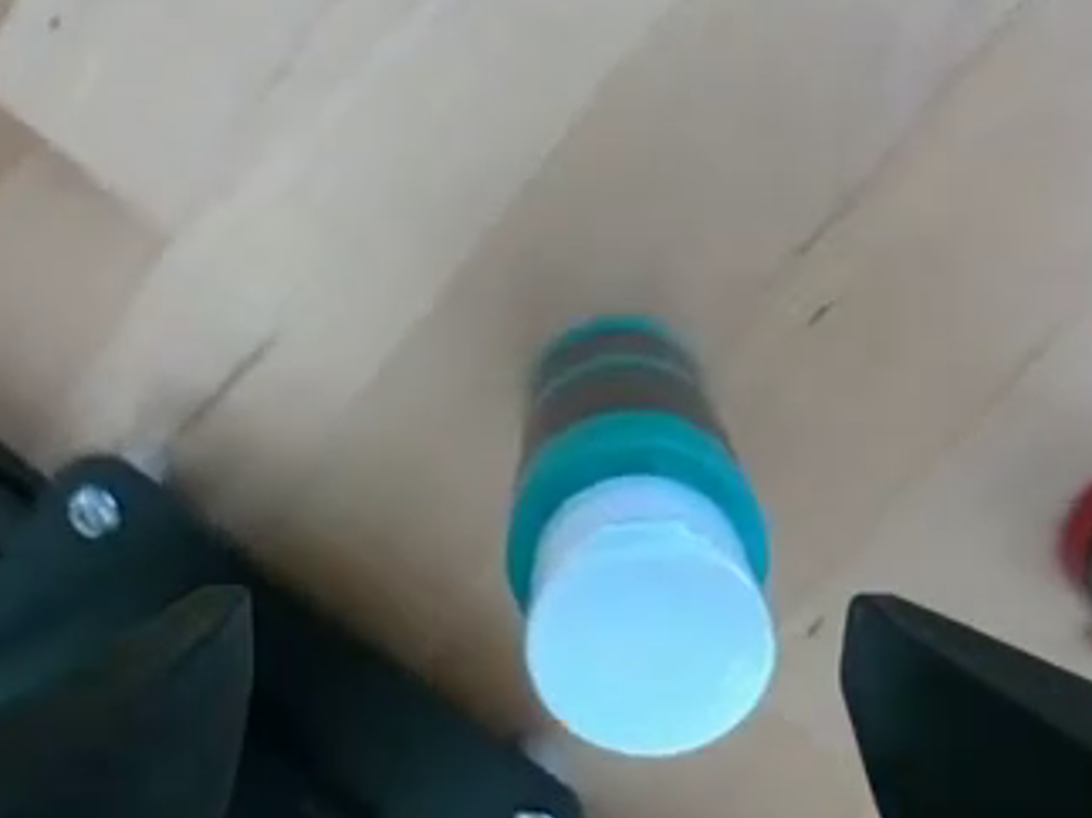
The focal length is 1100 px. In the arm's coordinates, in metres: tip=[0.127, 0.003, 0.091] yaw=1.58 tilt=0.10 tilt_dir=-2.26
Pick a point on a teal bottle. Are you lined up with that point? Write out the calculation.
Teal bottle: at (633, 535)
Going straight down, the gripper lands at: (543, 598)
Error right in the picture ≈ 0.010 m
Error up in the picture ≈ 0.007 m
Picture right, in the arm's axes = (cos(yaw), sin(yaw)) = (cos(1.58), sin(1.58)) = (-0.009, 1.000)
Picture up, in the arm's axes = (-sin(yaw), cos(yaw)) = (-1.000, -0.009)
Move = error right × picture right + error up × picture up = 0.010 × (-0.009, 1.000) + 0.007 × (-1.000, -0.009) = (-0.007, 0.010) m
Goal = tip + move = (0.127, 0.003) + (-0.007, 0.010) = (0.120, 0.013) m
Distance to move = √((-0.007)² + 0.010²) = 0.012 m
Lined up (within 0.02 m)? 0.012 < 0.02, so yes
